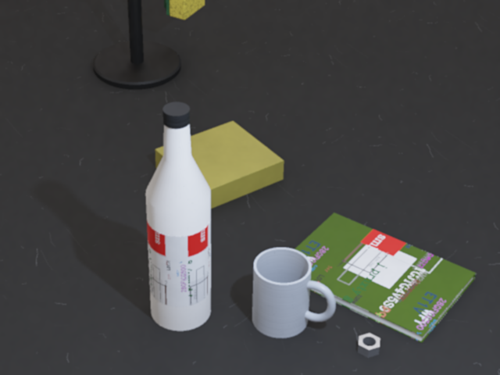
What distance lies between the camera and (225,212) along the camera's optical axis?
1542 millimetres

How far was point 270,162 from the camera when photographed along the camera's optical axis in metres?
1.58

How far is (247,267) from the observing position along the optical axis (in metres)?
1.45

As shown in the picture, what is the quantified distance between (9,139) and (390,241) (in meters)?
0.62

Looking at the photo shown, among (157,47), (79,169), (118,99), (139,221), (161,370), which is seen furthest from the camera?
(157,47)

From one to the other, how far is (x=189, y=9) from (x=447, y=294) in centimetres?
67.1

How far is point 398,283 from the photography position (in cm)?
140.9

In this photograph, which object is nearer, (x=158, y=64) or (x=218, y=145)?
(x=218, y=145)

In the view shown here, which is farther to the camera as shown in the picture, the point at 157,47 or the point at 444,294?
the point at 157,47

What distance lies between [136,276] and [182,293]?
0.447 ft

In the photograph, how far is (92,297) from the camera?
1.39 meters

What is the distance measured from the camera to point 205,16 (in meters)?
2.04

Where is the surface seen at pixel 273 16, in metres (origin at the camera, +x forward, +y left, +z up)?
(2.041, -0.045, 0.323)

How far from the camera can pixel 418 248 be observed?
1468 mm

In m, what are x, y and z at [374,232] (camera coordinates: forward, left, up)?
(1.495, -0.173, -0.062)

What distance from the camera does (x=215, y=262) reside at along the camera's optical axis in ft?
4.77

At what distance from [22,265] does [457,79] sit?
83.9 cm

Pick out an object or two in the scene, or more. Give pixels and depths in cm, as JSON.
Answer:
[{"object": "bottle", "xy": [179, 230], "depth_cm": 125.1}, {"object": "box", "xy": [232, 162], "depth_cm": 158.4}]
